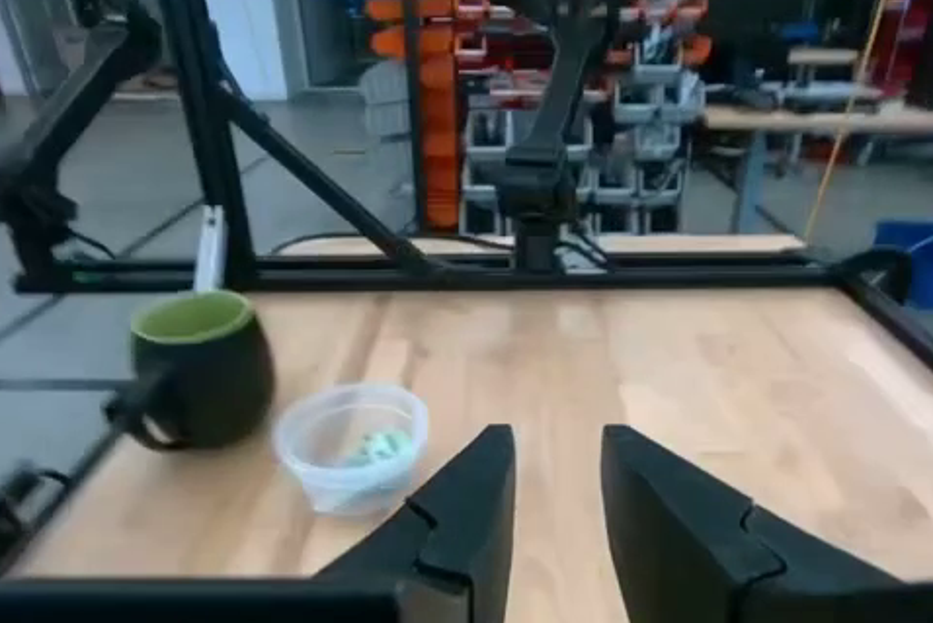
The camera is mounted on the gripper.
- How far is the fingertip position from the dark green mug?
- It's 0.414 m.
